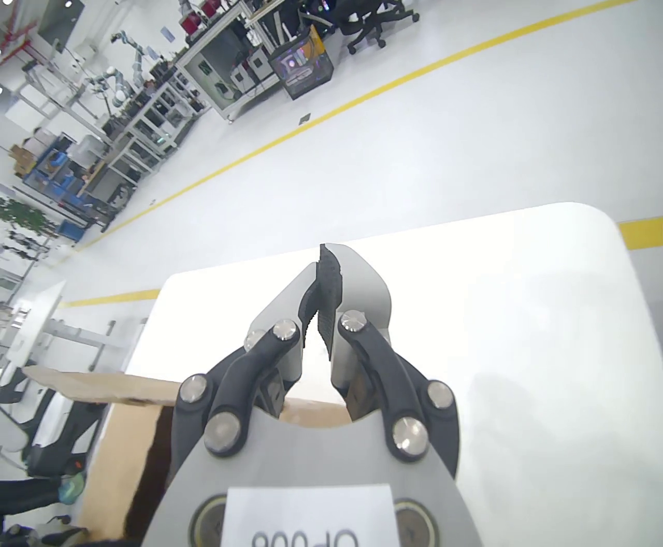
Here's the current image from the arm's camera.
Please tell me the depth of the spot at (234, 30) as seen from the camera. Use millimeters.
I'd say 2762 mm.
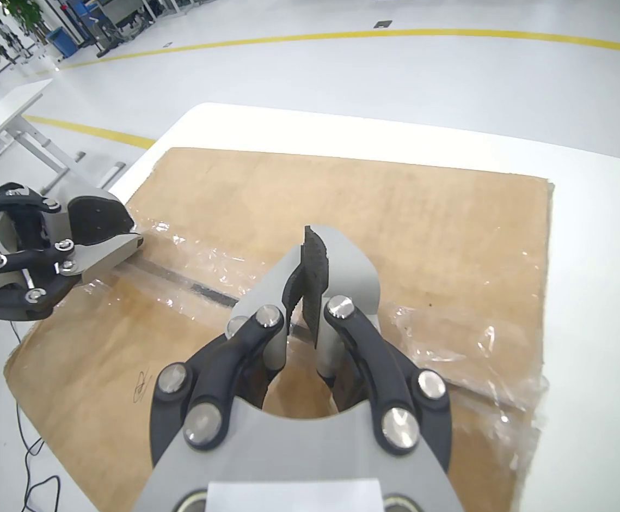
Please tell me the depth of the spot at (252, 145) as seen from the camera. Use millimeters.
I'd say 494 mm.
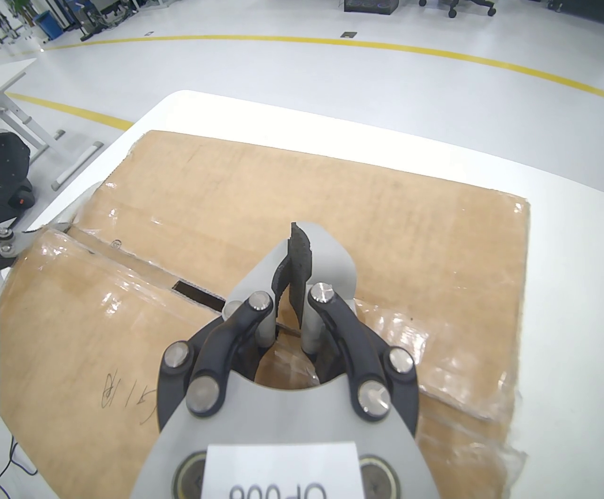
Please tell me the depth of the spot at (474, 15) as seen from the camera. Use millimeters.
I'd say 1658 mm.
